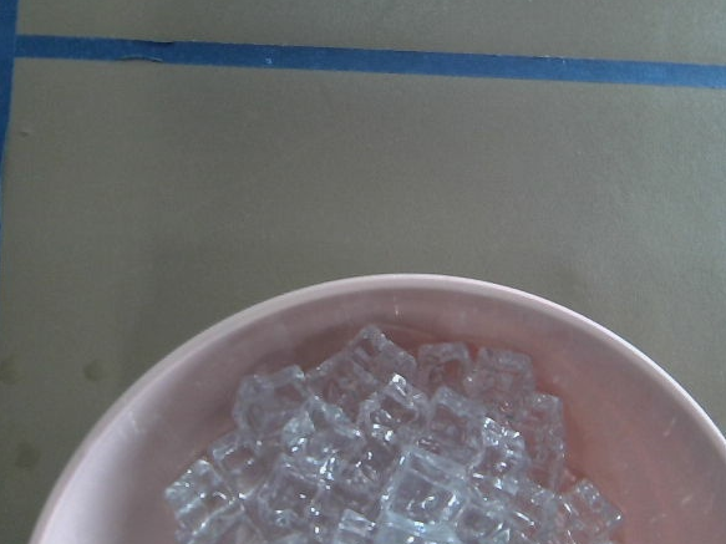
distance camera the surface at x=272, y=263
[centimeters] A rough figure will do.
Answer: 25cm
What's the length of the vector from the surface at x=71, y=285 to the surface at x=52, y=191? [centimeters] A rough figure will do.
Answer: 4cm
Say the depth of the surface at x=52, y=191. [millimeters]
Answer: 247mm
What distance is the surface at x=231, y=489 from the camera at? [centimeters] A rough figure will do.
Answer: 21cm
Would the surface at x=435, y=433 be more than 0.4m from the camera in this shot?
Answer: no
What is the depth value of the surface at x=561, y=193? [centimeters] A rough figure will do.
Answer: 25cm
